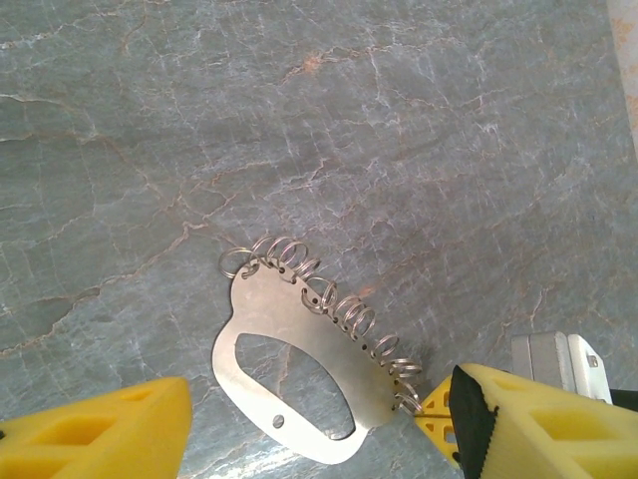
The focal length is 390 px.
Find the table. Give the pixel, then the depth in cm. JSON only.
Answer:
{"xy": [399, 120], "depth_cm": 32.1}

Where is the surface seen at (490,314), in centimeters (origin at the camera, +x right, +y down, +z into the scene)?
(15.7, 6.6, 34.8)

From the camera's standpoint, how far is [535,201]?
412mm

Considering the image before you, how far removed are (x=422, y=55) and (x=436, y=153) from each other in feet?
0.30

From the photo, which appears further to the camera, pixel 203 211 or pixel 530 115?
pixel 530 115

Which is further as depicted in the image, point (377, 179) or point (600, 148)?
point (600, 148)

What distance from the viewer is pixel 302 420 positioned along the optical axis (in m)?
0.24

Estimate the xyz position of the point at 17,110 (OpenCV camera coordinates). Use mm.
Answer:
(-142, -62, 186)

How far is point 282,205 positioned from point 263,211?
14mm

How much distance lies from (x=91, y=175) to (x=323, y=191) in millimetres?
141

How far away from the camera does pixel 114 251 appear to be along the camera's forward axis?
0.653ft

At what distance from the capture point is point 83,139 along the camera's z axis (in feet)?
0.65

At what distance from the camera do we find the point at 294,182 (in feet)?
0.85

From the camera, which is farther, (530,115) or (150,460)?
(530,115)

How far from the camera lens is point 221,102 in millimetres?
241

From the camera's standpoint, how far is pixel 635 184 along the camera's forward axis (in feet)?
1.83

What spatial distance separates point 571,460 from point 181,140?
8.78 inches

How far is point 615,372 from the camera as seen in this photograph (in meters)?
0.45
